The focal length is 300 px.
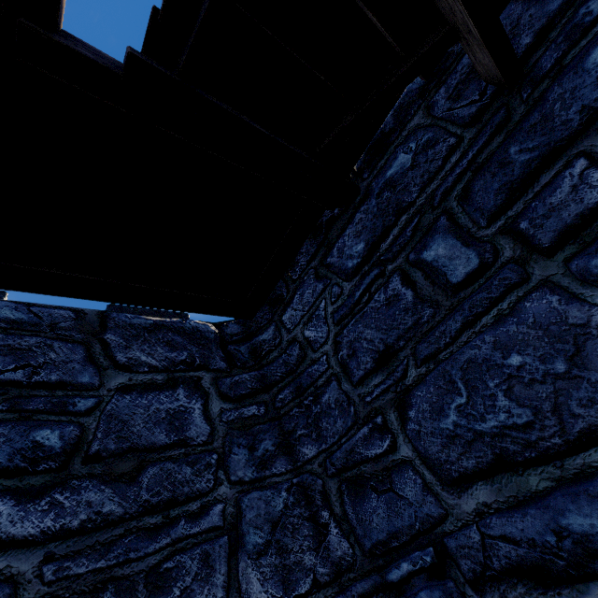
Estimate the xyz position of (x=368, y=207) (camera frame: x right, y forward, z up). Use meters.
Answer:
(0.56, 2.40, 0.73)

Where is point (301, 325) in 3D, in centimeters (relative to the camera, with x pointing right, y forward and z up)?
(2, 282, -25)

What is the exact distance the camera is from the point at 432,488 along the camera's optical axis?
1.72m

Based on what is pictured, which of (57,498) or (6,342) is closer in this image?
(57,498)

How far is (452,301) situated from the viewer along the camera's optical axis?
1.79 metres

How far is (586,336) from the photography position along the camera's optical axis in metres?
1.32

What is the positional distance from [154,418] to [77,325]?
1.02 meters

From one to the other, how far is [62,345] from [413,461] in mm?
2602

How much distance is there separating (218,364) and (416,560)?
2.08 metres

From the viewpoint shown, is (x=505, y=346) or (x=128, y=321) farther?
(x=128, y=321)

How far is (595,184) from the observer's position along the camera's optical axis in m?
1.38

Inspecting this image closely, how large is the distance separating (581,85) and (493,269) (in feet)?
3.15

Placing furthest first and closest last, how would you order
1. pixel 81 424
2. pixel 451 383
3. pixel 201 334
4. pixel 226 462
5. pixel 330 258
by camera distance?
1. pixel 201 334
2. pixel 330 258
3. pixel 226 462
4. pixel 81 424
5. pixel 451 383

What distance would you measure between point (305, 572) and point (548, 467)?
5.32 ft

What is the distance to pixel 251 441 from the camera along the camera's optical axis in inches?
98.3

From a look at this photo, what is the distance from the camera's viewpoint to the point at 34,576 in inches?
55.0

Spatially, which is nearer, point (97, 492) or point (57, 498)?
point (57, 498)

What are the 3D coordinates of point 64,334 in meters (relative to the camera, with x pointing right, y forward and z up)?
(-1.82, 2.33, -0.28)

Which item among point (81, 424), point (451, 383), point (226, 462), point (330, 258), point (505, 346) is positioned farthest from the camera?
point (330, 258)

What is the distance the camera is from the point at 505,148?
5.56ft

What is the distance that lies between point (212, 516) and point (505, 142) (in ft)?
9.53

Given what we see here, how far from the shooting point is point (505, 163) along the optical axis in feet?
5.51

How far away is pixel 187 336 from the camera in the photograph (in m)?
2.98
